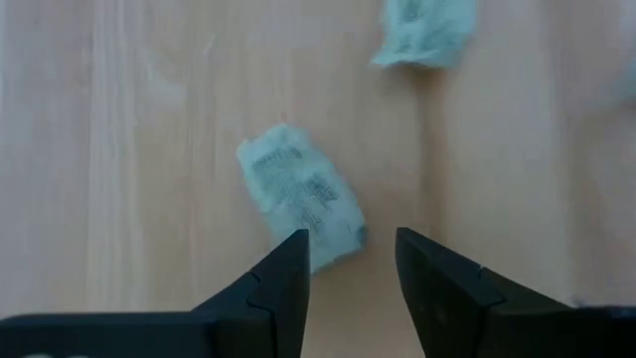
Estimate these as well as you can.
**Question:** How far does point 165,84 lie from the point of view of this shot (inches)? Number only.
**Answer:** 5.5

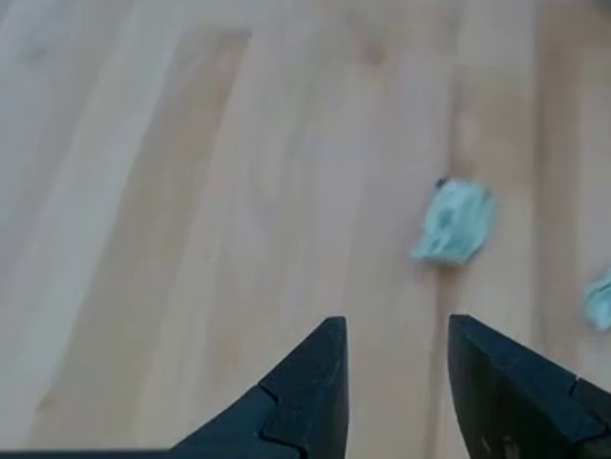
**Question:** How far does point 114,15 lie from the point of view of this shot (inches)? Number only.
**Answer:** 15.2

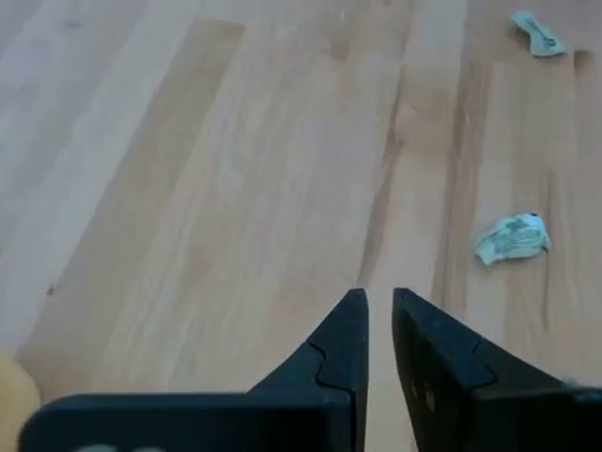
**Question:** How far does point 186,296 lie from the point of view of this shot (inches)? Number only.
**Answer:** 10.3

